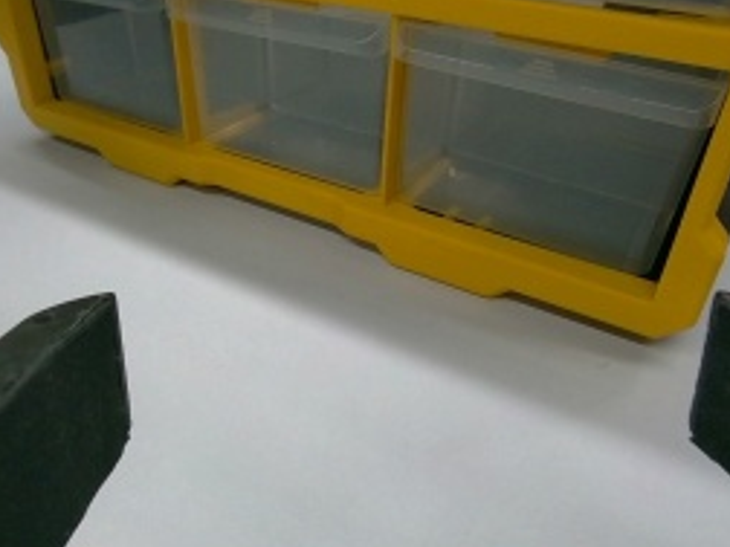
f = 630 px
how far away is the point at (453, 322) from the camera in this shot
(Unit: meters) ~0.258m
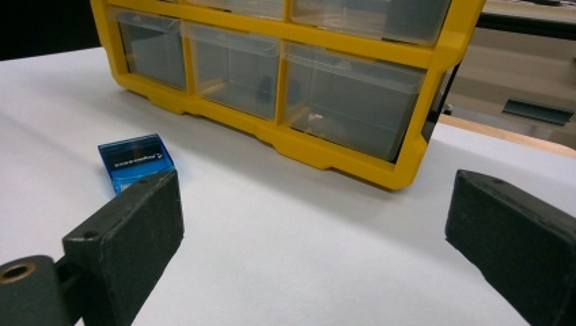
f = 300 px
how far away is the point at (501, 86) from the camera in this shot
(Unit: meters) ~1.202m
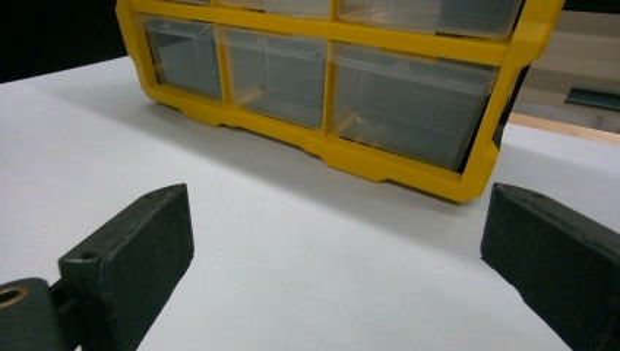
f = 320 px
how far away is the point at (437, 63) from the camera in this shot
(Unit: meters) ~0.209m
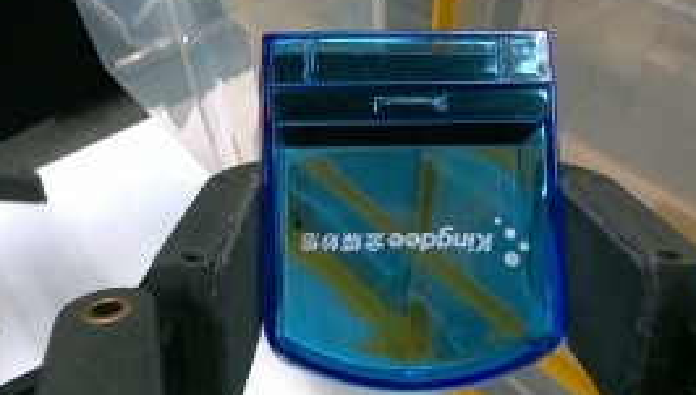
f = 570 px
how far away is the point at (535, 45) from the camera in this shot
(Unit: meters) ~0.099m
